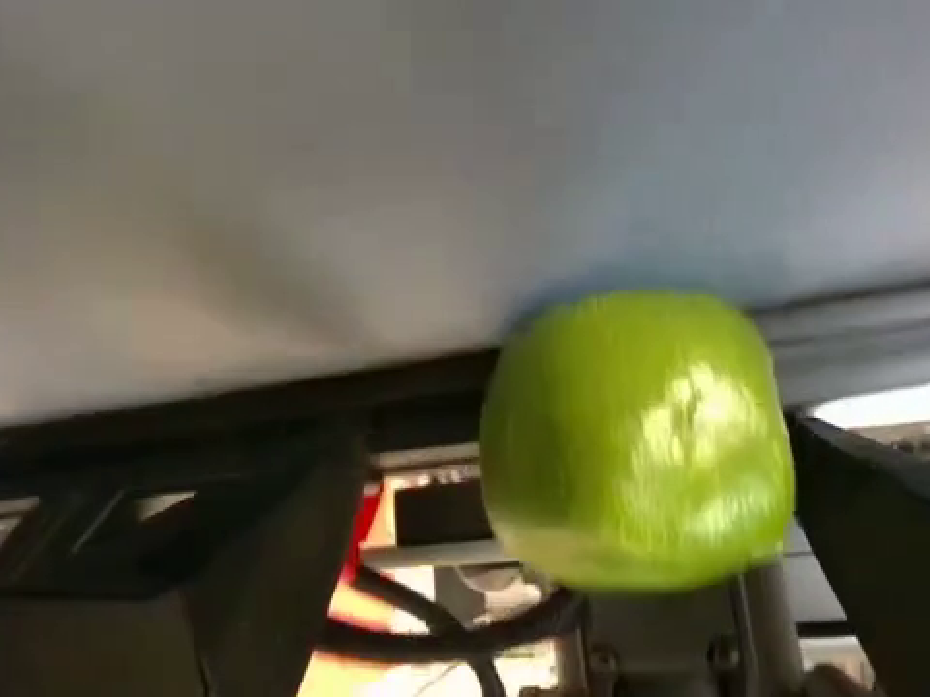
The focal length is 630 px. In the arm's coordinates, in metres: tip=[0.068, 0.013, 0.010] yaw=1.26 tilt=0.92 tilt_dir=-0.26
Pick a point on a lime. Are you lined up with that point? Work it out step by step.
Lime: pixel (632, 440)
Spot straight below the gripper: (581, 305)
Offset right in the image ≈ 0.003 m
Offset up in the image ≈ 0.024 m, after correcting for the viewing angle (in raw pixels, the point is below the landing spot)
Image right, in the arm's axes = (cos(yaw), sin(yaw)) = (cos(1.26), sin(1.26)) = (0.306, 0.952)
Image up, in the arm's axes = (-sin(yaw), cos(yaw)) = (-0.952, 0.306)
Move = offset right × image right + offset up × image up = 0.003 × (0.306, 0.952) + 0.024 × (-0.952, 0.306) = (-0.022, 0.010) m
Target = tip + move = (0.068, 0.013) + (-0.022, 0.010) = (0.046, 0.023) m
Length of the move = √((-0.022)² + 0.010²) = 0.024 m
Lined up (within 0.02 m)? 0.024 ≥ 0.02, so no
